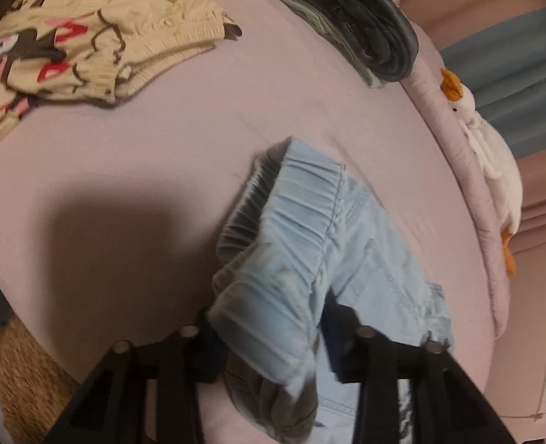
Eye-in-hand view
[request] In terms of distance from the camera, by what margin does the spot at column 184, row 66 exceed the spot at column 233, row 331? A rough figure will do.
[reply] 56 mm
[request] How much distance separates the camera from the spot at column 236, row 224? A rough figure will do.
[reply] 114 mm
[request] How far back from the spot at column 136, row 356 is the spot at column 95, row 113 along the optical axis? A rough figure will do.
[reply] 29 mm
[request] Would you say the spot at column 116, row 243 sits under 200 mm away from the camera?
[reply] yep
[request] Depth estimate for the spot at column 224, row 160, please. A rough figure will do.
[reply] 130 mm
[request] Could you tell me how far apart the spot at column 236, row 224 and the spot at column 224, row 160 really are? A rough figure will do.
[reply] 42 mm
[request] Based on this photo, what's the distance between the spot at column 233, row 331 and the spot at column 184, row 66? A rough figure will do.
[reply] 165 mm
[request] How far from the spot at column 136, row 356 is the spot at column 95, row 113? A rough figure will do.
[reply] 123 mm
